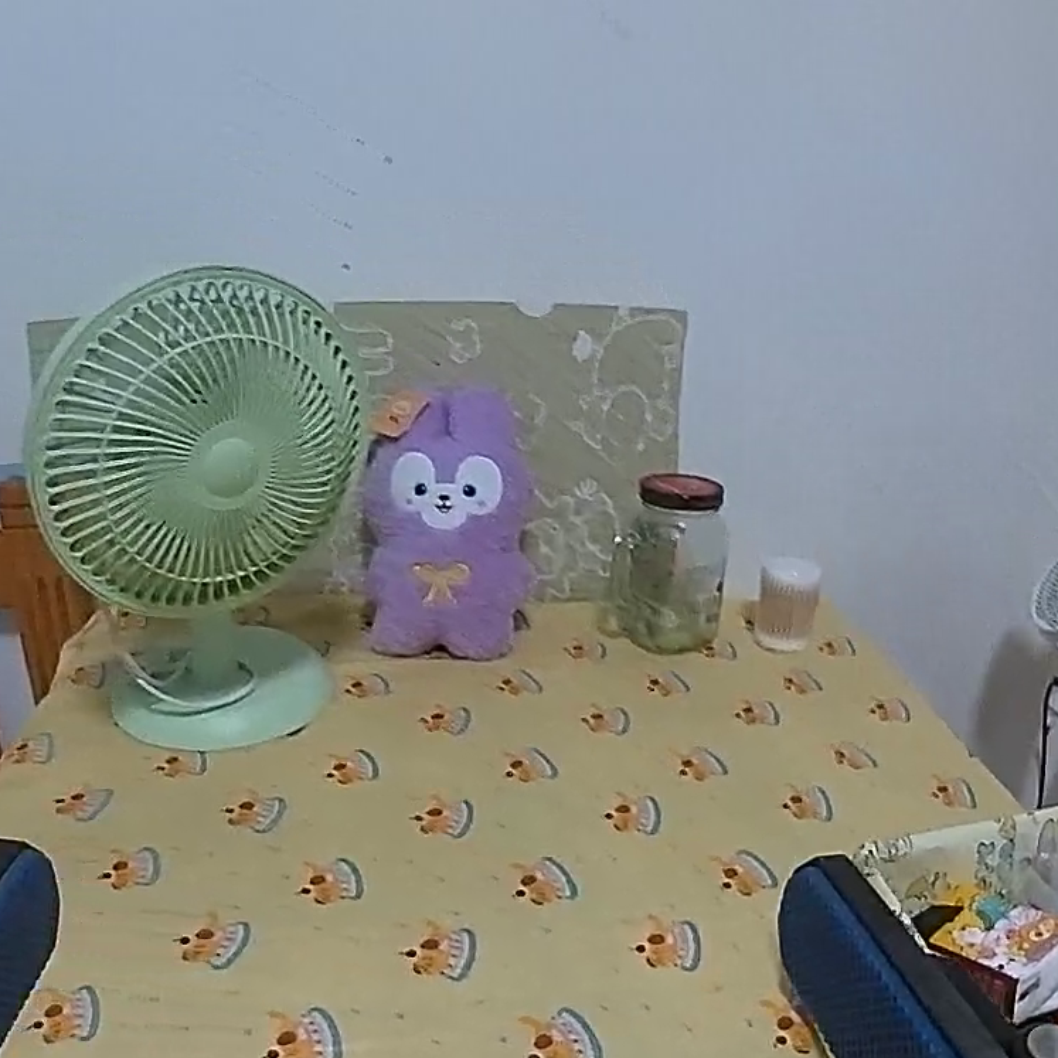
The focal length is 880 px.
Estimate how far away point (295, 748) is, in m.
0.602
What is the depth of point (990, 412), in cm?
76.5
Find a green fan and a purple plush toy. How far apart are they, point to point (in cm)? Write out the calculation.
Green fan: at (194, 436), depth ~ 47.8 cm
Purple plush toy: at (446, 487), depth ~ 70.6 cm
Difference in the image plane ~ 15.1 cm
Depth difference = 70.6 - 47.8 = 22.8 cm
Distance = sqrt(difference in the image plane**2 + depth difference**2) = sqrt(15.1**2 + 22.8**2) = 27.3 cm
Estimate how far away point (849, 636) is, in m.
0.743
